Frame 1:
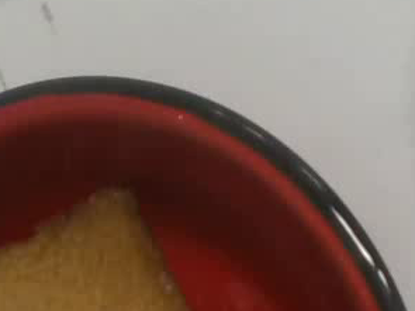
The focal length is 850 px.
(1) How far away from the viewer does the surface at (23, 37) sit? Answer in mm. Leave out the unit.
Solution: 262
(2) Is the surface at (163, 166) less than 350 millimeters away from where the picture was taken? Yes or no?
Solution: Yes.
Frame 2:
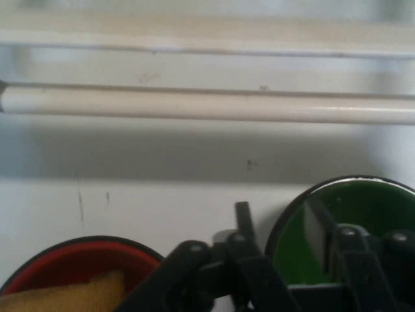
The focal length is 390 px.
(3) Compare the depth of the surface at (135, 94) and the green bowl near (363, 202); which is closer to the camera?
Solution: surface at (135, 94)
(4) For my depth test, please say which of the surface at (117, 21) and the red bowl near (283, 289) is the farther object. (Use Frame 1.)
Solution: surface at (117, 21)
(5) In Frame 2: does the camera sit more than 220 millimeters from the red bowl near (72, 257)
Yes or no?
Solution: Yes.
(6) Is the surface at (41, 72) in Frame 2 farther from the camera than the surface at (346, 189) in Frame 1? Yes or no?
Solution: Yes.
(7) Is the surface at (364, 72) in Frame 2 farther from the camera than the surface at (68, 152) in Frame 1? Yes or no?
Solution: Yes.
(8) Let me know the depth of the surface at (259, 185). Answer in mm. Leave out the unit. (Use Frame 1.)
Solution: 193
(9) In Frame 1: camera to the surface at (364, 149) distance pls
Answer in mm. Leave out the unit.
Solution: 227
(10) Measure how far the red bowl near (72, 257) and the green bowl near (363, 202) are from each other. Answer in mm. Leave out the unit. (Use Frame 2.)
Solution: 229
